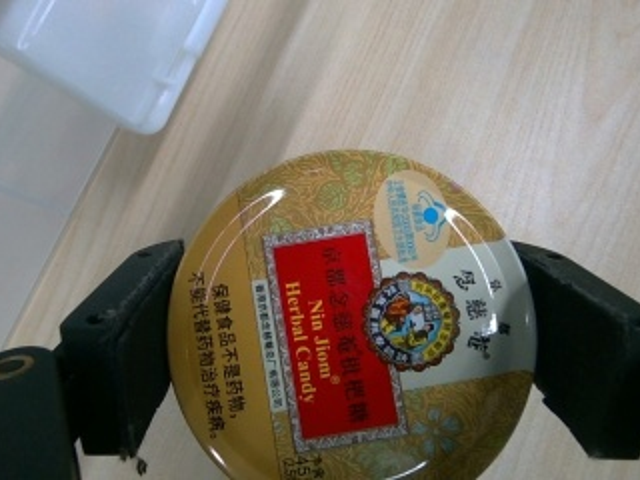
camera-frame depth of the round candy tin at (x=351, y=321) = 3.0 in.
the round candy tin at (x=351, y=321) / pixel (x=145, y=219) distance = 4.3 in.
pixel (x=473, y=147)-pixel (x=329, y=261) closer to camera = Pixel (x=329, y=261).
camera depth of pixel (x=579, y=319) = 3.0 in.
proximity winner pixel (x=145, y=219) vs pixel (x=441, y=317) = Pixel (x=441, y=317).
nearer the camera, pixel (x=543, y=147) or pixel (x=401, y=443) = Pixel (x=401, y=443).
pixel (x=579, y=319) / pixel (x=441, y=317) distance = 0.9 in.
